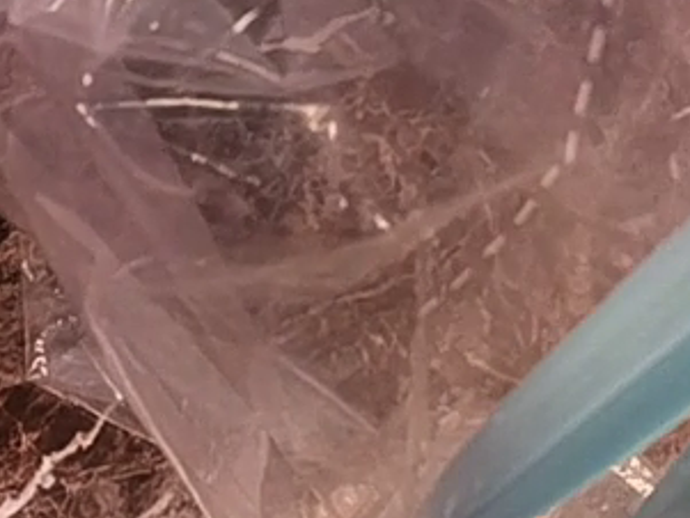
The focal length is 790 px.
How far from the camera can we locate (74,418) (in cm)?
22.8

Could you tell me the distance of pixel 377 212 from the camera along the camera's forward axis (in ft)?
1.002

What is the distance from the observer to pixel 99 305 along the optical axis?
244 millimetres

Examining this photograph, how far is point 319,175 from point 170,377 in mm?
95

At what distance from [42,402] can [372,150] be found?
0.158 m

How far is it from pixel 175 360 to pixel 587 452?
0.188 metres

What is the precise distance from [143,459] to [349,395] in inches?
3.25

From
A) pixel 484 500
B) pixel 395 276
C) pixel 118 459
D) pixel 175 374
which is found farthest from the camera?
pixel 395 276

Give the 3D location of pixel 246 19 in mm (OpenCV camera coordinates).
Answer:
(-38, -91, 289)

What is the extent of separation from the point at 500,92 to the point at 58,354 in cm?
20.8

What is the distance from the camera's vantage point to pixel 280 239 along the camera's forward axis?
285mm

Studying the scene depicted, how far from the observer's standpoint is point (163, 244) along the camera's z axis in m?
0.263

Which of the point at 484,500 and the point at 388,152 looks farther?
the point at 388,152

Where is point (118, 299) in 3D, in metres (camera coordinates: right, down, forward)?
(-0.073, 0.014, 0.249)

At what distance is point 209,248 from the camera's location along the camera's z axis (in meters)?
0.272

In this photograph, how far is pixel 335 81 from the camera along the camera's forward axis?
0.994 ft

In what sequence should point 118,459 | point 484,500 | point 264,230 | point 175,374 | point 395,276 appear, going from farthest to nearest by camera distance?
point 395,276, point 264,230, point 175,374, point 118,459, point 484,500

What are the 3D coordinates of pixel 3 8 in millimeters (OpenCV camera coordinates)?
(-121, -85, 248)

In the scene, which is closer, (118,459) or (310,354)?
(118,459)

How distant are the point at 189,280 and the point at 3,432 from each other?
0.271 feet

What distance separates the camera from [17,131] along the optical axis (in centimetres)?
24.3

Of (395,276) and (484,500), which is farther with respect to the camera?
(395,276)

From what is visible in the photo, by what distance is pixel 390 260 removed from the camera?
0.305 m
